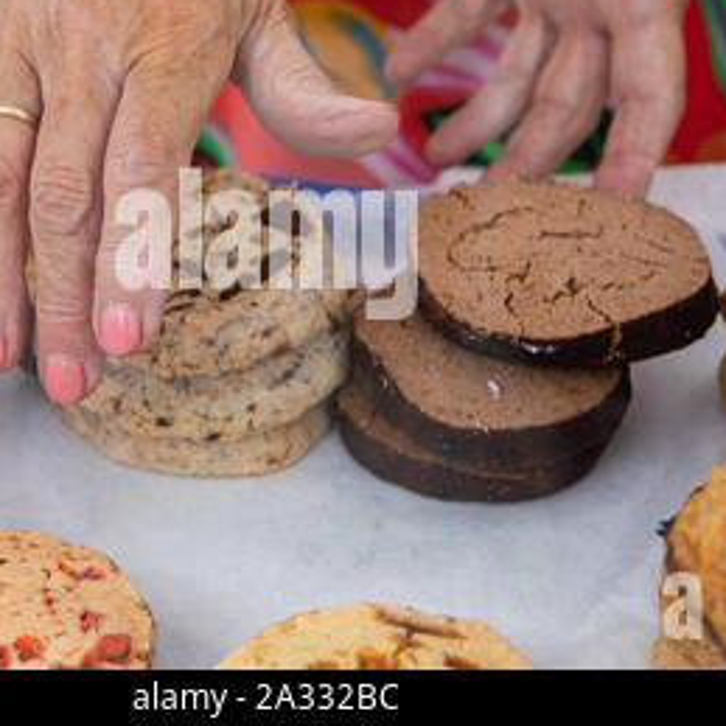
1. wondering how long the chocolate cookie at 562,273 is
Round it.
Approx. 8 centimetres
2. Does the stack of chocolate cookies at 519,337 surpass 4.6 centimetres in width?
Yes
